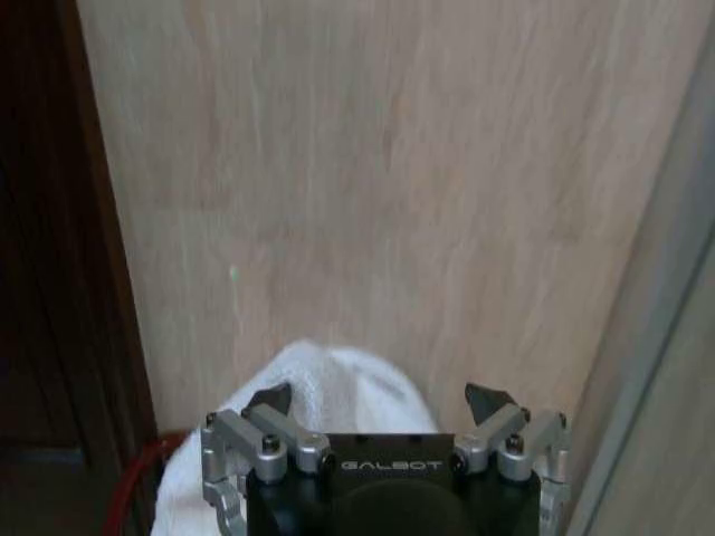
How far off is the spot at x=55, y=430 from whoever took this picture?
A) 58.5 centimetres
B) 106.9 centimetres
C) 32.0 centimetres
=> A
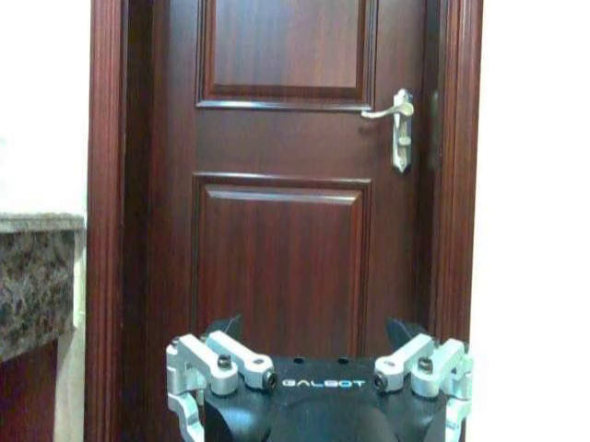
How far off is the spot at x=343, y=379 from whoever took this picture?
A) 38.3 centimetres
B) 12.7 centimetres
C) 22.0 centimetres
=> B
